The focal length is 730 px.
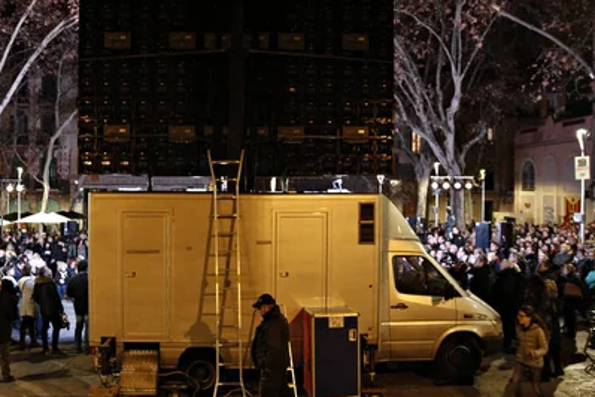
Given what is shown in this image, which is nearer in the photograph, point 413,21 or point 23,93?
point 413,21

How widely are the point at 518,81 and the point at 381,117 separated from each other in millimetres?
38007

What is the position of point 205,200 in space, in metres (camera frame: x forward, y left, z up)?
(9.85, 1.25, -0.03)

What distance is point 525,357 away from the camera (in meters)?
9.88

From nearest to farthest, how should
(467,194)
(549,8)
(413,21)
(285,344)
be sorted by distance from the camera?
(285,344) < (549,8) < (413,21) < (467,194)

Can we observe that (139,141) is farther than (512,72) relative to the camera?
No

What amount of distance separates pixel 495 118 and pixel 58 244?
32.3 metres

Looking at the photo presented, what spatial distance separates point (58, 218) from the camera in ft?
78.0

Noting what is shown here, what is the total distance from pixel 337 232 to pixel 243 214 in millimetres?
1317

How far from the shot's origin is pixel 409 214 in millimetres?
60875

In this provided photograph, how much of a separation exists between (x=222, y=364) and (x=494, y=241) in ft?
67.9

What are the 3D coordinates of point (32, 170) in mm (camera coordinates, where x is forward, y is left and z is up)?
(44312, 16381, 1703)

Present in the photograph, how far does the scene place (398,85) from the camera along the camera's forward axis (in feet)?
122

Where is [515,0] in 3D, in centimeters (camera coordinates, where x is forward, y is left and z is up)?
(3257, -938, 855)

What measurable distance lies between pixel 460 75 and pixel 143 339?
26236 millimetres

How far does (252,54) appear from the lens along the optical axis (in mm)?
10926

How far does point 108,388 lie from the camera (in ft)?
31.1

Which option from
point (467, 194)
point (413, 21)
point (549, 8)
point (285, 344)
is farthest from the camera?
point (467, 194)

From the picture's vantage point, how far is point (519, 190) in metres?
50.7

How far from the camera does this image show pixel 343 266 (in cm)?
1014

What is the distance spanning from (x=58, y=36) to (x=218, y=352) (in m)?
33.7

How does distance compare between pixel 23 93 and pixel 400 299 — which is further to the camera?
pixel 23 93

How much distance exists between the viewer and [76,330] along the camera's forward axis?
43.9 ft
